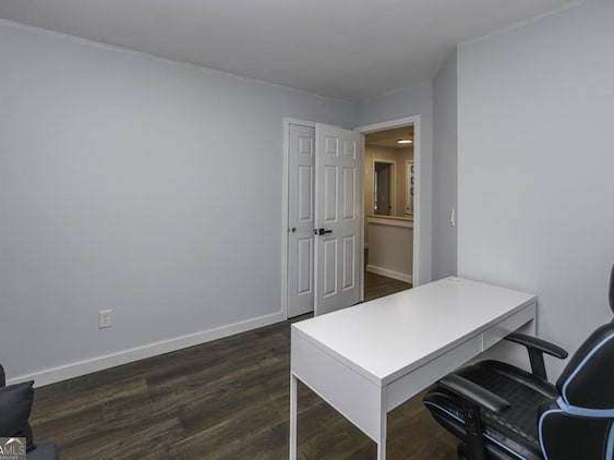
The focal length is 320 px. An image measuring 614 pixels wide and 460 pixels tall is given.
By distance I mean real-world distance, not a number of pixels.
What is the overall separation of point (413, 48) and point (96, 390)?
332 cm

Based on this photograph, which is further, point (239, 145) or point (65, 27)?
point (239, 145)

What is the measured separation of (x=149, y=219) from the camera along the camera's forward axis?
258 centimetres

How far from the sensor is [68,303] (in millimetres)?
2288

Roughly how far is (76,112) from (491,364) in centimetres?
300

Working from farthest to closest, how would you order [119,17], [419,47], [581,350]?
[419,47], [119,17], [581,350]

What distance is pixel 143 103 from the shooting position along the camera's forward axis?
251 cm

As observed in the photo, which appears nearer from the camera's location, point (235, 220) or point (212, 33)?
point (212, 33)

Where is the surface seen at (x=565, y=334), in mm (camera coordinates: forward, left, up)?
(1817, -1477, -596)

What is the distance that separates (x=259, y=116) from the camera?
122 inches

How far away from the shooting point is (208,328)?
115 inches

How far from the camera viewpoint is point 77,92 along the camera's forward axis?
225 centimetres

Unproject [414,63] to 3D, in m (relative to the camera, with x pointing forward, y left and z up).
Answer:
(2.65, -0.90, 1.38)

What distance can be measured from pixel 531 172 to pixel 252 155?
2.25 m

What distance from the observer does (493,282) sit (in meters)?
2.12

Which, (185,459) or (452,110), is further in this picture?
(452,110)

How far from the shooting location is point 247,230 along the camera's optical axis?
10.2ft

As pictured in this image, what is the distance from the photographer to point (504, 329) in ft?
5.29

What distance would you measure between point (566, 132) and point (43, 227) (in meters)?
3.32

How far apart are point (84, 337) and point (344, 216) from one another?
2621 mm

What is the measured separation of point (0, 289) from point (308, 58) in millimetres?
2716

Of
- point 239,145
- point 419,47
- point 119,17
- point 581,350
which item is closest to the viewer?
point 581,350

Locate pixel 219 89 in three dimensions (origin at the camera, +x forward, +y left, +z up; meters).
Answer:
(2.86, 0.78, 1.26)
